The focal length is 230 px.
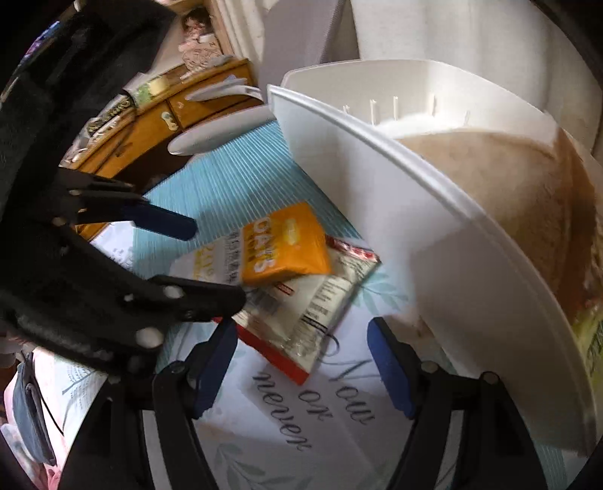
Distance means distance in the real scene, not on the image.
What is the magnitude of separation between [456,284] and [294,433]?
0.372 feet

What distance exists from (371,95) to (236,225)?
197 mm

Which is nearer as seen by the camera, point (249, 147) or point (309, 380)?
point (309, 380)

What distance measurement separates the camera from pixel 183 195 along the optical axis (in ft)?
0.792

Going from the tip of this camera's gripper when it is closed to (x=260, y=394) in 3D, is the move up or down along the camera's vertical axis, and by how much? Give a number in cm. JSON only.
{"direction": "down", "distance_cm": 4.4}

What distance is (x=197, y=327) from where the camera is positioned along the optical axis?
0.148m

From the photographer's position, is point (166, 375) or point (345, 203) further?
point (345, 203)

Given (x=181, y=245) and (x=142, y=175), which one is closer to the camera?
(x=181, y=245)

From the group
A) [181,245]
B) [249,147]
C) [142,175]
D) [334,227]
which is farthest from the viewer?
[142,175]

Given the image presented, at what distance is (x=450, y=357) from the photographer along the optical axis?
0.106 meters

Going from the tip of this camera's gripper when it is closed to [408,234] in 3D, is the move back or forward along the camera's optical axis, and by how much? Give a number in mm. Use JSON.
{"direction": "back", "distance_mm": 36}

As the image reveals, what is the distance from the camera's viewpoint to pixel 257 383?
0.404 feet

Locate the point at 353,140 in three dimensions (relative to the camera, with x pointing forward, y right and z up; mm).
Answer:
(89, 22, 52)

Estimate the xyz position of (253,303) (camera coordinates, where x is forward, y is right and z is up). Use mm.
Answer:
(136, -29, -26)

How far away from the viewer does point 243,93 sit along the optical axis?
2.191 feet

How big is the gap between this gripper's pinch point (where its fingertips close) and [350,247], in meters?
0.057

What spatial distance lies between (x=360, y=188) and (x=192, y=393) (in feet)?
0.399

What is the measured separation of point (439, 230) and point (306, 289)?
8.3 centimetres

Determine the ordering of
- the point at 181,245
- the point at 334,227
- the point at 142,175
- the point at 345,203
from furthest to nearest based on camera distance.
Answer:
the point at 142,175 > the point at 181,245 > the point at 334,227 > the point at 345,203

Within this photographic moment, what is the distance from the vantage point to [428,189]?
0.211 feet

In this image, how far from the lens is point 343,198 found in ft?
0.482

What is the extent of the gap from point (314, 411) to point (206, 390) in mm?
66

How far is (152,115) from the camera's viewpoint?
0.607m

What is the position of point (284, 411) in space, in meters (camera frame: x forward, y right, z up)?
(0.112, -0.011, -0.087)

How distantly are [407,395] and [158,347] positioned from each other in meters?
0.086

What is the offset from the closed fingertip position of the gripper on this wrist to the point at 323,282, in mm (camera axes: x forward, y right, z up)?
(5, 11, 23)

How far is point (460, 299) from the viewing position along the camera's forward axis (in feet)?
0.248
